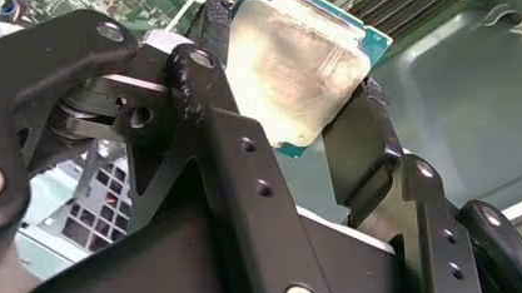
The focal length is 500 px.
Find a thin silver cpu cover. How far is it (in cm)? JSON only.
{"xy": [302, 54], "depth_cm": 14.0}
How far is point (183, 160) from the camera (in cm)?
9.2
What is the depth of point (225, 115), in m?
0.092
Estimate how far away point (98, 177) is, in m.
0.372
